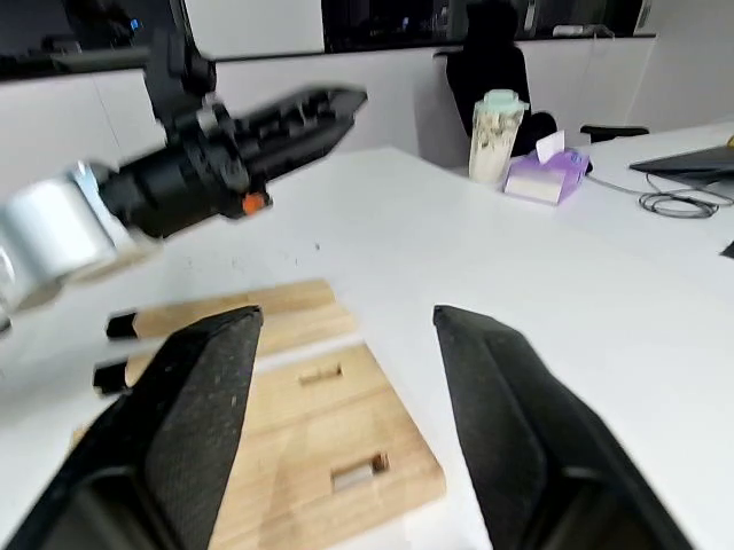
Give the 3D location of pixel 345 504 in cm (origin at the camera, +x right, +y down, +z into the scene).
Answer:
(-0.7, 12.7, 21.2)

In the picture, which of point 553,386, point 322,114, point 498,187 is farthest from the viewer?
point 498,187

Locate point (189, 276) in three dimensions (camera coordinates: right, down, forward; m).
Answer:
(-0.227, -0.026, 0.472)

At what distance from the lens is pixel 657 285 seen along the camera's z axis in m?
0.410

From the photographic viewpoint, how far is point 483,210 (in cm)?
59.9

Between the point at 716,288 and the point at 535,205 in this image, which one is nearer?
the point at 716,288

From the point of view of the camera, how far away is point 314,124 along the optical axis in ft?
0.596

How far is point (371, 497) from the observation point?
0.704 feet

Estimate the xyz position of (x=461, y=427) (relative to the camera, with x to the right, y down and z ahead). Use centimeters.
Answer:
(2.4, 3.1, 8.1)

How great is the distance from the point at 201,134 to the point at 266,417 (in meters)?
0.194

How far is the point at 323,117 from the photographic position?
0.599ft

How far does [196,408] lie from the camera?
0.065 meters

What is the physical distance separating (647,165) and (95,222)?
93.3 centimetres

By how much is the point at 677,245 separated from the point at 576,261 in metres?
0.157

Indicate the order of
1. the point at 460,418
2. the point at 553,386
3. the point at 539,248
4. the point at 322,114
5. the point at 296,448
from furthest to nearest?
the point at 539,248, the point at 296,448, the point at 322,114, the point at 460,418, the point at 553,386

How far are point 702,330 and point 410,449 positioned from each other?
0.338m

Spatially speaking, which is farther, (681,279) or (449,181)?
(449,181)

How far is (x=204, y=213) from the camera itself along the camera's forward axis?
8.12 inches

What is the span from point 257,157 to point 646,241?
55.3 centimetres

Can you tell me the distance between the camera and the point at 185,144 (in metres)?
0.187

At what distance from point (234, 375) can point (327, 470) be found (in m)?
0.174

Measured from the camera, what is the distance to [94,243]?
0.608ft

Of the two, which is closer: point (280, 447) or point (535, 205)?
point (280, 447)
